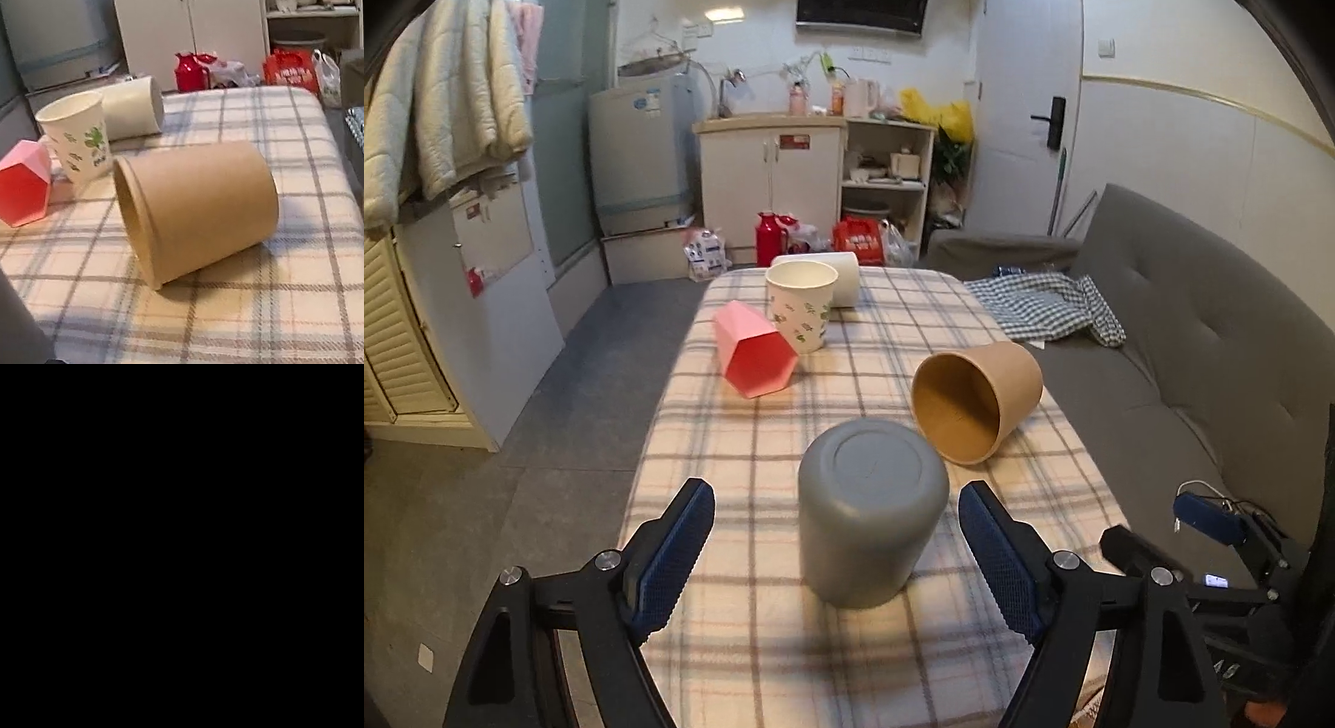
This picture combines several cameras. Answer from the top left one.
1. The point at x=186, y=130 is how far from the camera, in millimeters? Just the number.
476
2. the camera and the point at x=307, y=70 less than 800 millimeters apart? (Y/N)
N.
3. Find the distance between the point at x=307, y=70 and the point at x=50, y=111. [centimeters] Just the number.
153.8
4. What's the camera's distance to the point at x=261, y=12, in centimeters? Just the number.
174.3
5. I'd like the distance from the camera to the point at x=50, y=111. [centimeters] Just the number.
41.3
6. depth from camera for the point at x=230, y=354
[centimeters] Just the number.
20.3
